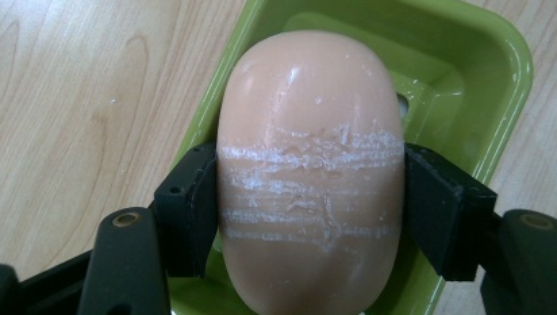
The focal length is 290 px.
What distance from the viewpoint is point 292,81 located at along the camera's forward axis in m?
0.079

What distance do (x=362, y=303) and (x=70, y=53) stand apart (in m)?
0.168

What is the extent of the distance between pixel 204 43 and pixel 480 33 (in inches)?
4.30

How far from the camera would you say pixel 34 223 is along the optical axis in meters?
0.140

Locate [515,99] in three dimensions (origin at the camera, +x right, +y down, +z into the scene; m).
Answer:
(0.073, -0.018, 0.090)

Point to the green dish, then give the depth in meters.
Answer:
(494, 70), 0.096 meters

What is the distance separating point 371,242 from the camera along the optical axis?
0.078 meters

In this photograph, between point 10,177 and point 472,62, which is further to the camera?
point 10,177

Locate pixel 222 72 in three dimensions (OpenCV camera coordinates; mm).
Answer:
(-18, -28, 95)

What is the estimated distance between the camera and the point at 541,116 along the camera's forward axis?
119mm

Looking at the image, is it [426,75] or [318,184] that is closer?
[318,184]

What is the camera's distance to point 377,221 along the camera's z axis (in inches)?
3.11

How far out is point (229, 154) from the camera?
0.082 meters

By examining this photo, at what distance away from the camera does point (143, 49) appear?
0.140 metres

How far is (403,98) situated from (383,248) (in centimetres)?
6.9

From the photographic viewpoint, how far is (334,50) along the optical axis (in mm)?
82

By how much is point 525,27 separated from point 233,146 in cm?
13.4

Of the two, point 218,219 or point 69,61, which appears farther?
point 69,61
